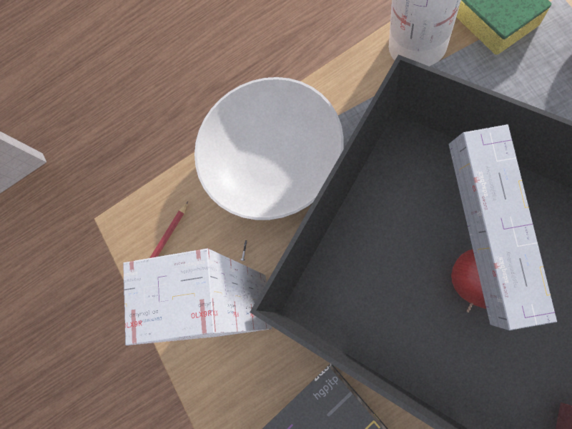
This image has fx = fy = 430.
> So how far away from us is the bowl at 268,148 in this picture? Answer in a sentence.
The picture puts the bowl at 268,148 at a depth of 57.0 cm.
> Tell me: the box at 501,229 or the pencil at 169,232, which is nearer the camera? Answer in a sentence.
Checking the box at 501,229 against the pencil at 169,232, the one with less depth is the box.
> Point 479,348 is how far from the camera? Answer in a sentence.
Along the camera's viewing axis, point 479,348 is 46.7 cm out.
> How far off is point 556,269 from whoever took this picture? Answer in a sentence.
Point 556,269 lies at roughly 47.2 cm from the camera.
> Measured from the camera, is point 247,24 farther than point 507,164? Write 1 for yes and 0 for no.
1
> camera to point 319,383 distance pls
Answer in a sentence.
The z-distance from the camera to point 319,383 is 46.0 cm.
> Find the distance between the pencil at 169,232 and the bowl at 268,148. Answer in a sentence.
The segment joining the pencil at 169,232 and the bowl at 268,148 has a length of 17.2 cm.
> Find out if point 234,269 is farther than 20 cm from the camera
Write 1 for yes and 0 for no.
1
